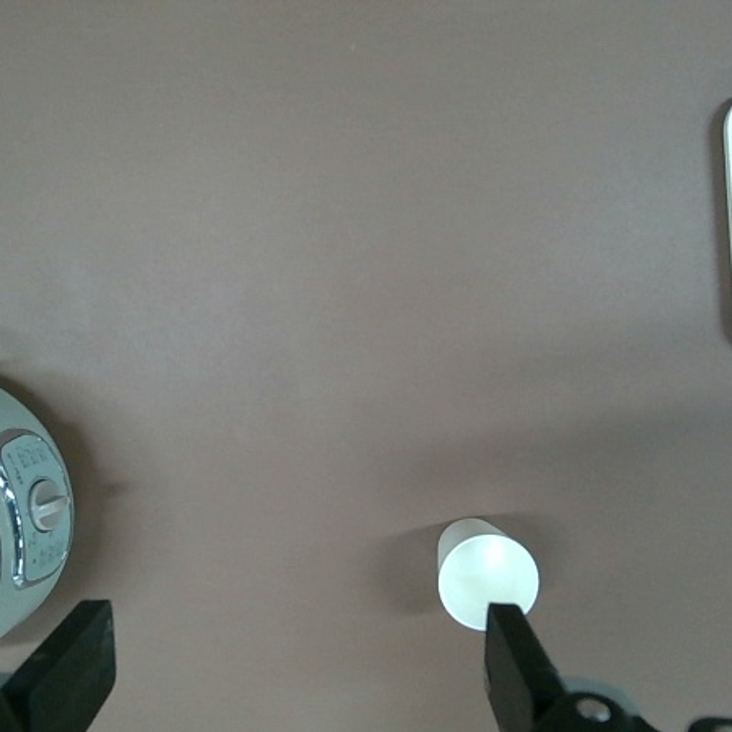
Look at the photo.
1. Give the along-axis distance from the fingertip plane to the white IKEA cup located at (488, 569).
About 12.4 inches along the axis.
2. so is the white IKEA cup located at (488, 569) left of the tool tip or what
No.
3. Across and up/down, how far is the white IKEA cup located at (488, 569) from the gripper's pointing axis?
Shift 4.9 inches right and 3.9 inches down.
